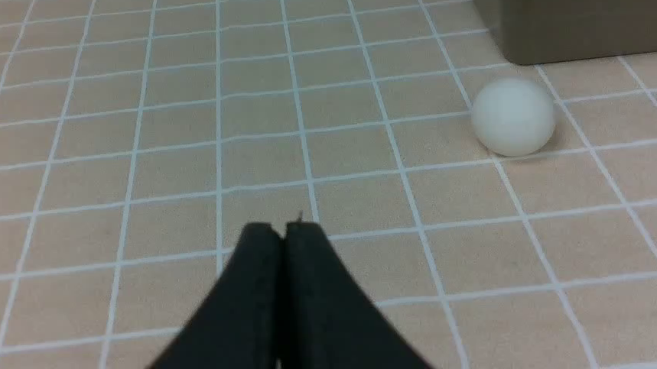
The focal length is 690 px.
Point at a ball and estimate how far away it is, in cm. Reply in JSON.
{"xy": [515, 104], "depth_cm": 33.6}
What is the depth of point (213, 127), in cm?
39.7
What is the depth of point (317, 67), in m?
0.432
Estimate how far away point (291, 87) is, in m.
0.418
